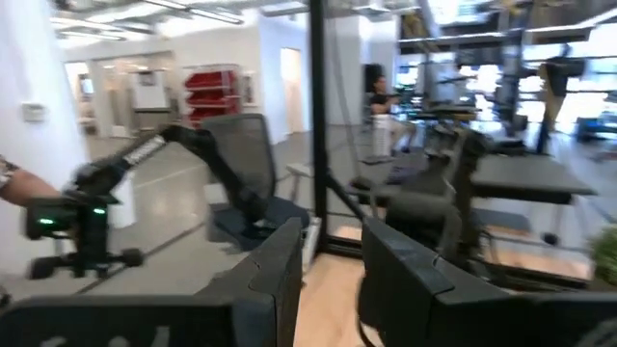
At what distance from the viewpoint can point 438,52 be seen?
4.893 meters

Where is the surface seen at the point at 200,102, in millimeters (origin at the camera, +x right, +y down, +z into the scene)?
(-1804, -1239, 5287)

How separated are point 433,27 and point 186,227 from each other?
179.80 inches

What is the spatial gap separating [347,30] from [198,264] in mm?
4145

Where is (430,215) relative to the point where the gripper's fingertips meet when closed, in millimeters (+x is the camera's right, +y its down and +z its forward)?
(127, 26, 236)

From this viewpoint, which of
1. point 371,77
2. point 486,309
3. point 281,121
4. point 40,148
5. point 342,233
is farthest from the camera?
point 281,121

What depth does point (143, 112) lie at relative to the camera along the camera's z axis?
5300 millimetres

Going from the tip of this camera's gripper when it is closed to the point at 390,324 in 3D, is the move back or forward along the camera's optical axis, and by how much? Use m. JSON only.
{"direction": "back", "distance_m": 0.027}

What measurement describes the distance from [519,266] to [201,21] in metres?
5.823

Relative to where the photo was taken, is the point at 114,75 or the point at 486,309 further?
the point at 114,75

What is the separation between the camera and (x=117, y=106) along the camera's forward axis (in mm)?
5185

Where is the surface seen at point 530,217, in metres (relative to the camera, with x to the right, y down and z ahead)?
(1.931, 0.359, 2.662)

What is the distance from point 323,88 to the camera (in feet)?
2.477

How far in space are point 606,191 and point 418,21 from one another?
3364 millimetres

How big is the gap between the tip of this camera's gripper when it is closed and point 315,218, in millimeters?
771

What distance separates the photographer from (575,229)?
2.815 meters

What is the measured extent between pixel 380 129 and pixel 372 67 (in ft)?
4.877

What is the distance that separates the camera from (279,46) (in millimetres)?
5809

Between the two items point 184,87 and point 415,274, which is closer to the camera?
point 415,274

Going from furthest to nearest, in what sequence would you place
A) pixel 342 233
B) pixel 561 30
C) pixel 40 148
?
1. pixel 561 30
2. pixel 40 148
3. pixel 342 233

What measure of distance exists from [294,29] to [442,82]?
3.184m

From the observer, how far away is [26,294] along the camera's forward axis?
2.041 m

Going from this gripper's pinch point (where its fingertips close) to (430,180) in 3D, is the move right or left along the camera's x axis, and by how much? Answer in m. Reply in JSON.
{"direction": "right", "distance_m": 0.144}

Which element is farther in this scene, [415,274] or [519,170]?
[519,170]

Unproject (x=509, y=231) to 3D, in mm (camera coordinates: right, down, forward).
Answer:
(1638, 452, 2496)

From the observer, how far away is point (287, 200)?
2.339 metres

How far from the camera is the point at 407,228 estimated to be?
35.9 centimetres
